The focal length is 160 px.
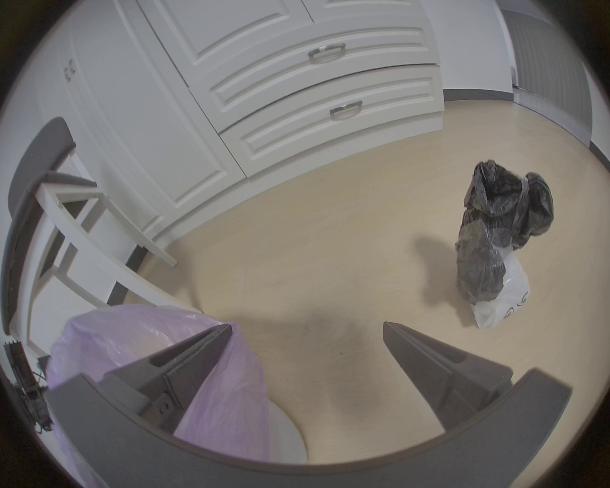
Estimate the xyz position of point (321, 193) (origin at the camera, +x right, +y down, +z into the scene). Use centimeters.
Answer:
(4.7, -14.4, 45.2)

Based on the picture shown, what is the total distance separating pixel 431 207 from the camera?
0.28 metres

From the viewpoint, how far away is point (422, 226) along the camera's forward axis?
0.26m

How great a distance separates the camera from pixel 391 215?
0.30 meters

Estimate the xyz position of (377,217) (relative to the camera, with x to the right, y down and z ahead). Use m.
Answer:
(0.150, -0.054, 0.317)

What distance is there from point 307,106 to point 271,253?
0.44 m

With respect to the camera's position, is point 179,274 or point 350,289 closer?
point 350,289

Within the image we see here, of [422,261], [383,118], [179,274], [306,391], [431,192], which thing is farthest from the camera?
[179,274]

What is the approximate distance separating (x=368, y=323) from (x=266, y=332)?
0.17 meters

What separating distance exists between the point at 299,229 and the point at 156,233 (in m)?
0.78

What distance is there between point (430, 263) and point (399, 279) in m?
0.06

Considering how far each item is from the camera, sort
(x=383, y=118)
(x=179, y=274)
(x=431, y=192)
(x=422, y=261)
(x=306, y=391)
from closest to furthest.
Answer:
1. (x=306, y=391)
2. (x=422, y=261)
3. (x=431, y=192)
4. (x=383, y=118)
5. (x=179, y=274)

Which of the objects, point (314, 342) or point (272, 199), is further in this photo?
point (272, 199)

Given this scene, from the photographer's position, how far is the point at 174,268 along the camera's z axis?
53.5 centimetres

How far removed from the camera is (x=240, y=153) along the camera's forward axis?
1.596 feet

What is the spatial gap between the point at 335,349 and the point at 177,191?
734 millimetres

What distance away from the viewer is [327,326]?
0.23 meters

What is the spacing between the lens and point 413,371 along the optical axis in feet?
0.19

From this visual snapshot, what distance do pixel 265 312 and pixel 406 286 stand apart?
0.776ft

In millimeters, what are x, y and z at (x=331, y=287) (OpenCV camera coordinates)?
(44, 71, 264)

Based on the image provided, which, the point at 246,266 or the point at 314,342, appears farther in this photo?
the point at 246,266

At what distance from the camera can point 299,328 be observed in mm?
240

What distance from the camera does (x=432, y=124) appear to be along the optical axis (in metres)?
0.44
